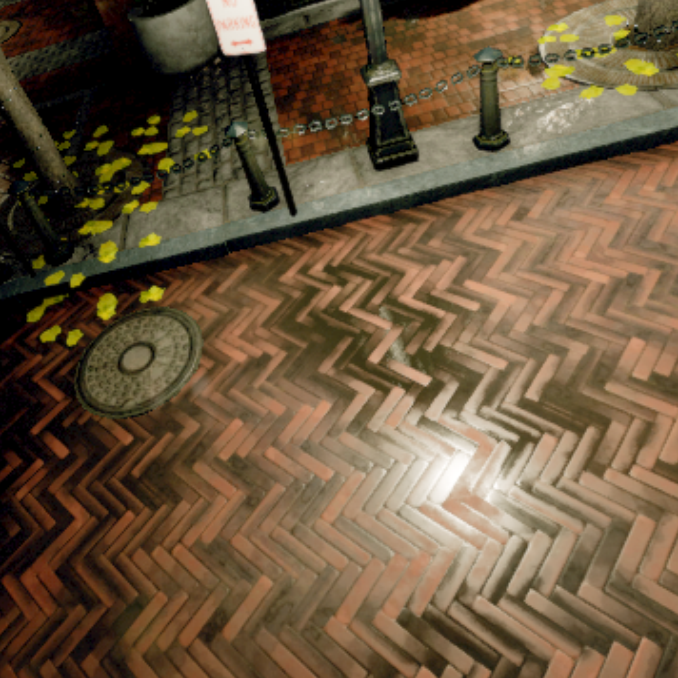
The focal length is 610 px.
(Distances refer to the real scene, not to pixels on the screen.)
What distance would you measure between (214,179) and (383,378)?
9.20ft

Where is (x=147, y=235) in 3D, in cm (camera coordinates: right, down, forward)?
(-177, -96, 533)

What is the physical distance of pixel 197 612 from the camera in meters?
3.40

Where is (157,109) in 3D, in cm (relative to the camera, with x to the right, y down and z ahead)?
(-226, -285, 698)

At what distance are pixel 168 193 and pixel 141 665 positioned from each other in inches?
157

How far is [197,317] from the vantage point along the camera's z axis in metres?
4.77

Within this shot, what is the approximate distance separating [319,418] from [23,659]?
2.11 meters

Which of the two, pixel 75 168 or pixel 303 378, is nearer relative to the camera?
pixel 303 378

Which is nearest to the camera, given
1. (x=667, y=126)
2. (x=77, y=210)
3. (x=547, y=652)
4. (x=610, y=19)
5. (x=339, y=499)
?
(x=547, y=652)

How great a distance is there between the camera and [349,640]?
3235 mm

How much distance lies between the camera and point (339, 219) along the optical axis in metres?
5.12

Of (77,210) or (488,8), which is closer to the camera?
(77,210)

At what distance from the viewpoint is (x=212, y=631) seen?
334 centimetres

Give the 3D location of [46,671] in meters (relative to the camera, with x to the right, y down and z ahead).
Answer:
(-1.57, 1.74, 3.31)

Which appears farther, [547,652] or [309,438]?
[309,438]

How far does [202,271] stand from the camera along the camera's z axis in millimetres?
5100

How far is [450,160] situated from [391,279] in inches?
51.7

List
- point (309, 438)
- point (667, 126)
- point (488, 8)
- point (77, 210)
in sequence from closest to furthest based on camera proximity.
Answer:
point (309, 438) → point (667, 126) → point (77, 210) → point (488, 8)

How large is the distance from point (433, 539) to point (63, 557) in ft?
7.06

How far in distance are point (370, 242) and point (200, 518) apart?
2.47 metres

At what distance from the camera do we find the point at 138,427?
419cm

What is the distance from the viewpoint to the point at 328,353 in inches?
171

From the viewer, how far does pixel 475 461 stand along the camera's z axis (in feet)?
12.2
